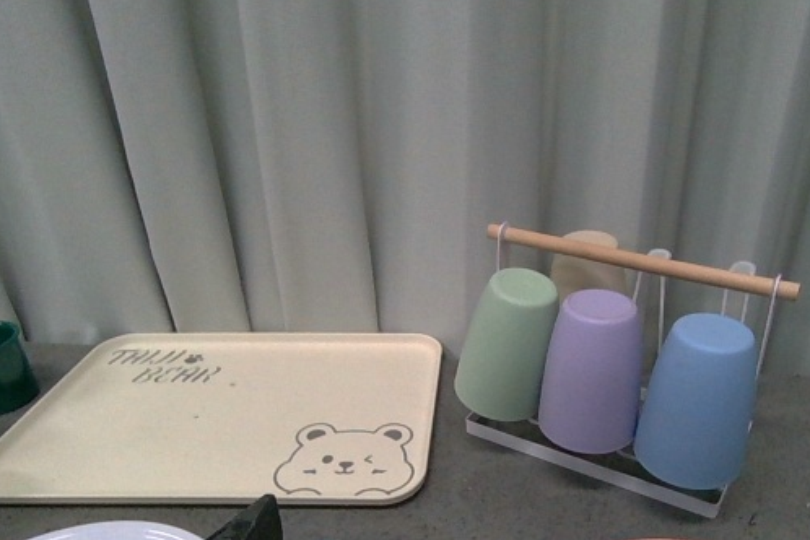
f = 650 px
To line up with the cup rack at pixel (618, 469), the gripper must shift right.
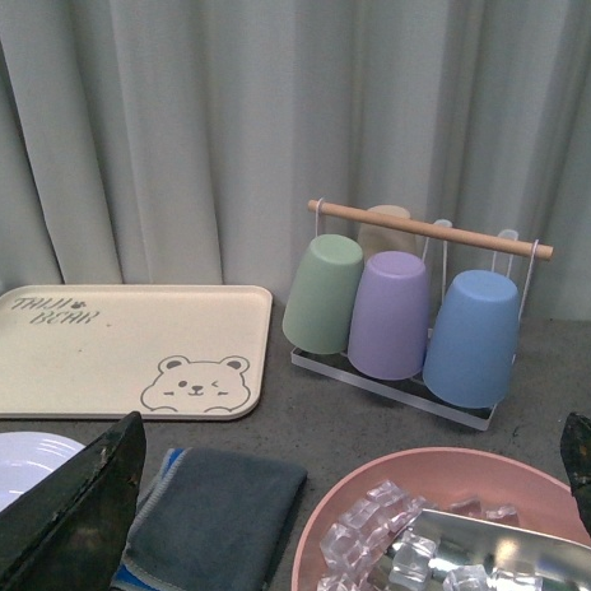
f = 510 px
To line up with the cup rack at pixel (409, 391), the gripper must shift right.
